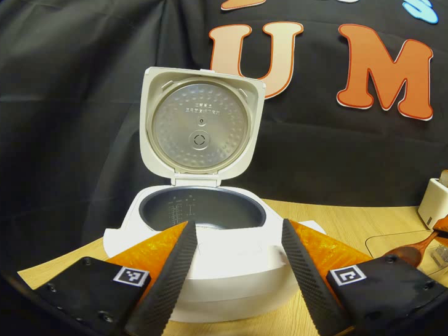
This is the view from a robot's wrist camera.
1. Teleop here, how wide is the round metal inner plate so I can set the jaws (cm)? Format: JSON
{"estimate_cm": 19.7}
